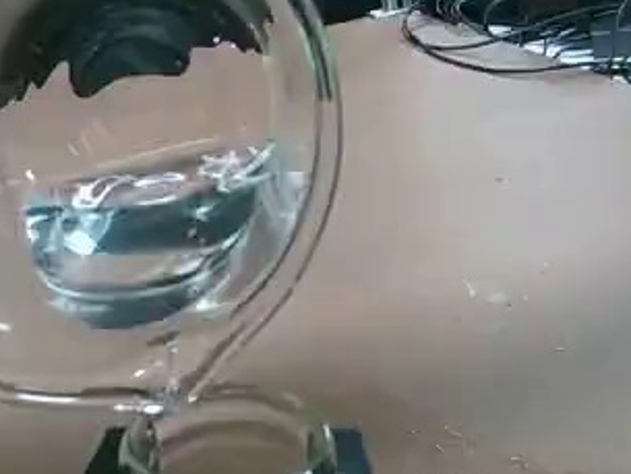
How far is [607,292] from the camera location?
47.2 cm

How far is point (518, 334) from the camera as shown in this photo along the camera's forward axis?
0.450m

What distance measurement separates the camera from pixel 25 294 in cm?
21.1

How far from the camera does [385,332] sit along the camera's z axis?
0.473 m

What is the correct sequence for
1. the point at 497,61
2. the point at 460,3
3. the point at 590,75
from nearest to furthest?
the point at 590,75 < the point at 497,61 < the point at 460,3

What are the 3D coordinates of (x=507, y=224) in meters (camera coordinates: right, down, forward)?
(0.136, -0.009, 0.574)

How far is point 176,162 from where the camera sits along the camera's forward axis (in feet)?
0.708

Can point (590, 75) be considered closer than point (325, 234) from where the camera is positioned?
No

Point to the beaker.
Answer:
(42, 129)

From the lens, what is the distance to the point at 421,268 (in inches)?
21.12

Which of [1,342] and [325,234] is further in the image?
[325,234]

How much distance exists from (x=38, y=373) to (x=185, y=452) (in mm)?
72

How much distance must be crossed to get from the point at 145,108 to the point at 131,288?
49mm

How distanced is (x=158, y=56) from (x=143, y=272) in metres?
0.058

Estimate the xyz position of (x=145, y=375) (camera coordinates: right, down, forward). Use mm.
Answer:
(-42, 34, 200)

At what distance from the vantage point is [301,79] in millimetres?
211

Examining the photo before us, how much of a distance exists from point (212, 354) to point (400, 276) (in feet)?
1.100

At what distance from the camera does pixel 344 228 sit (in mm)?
611
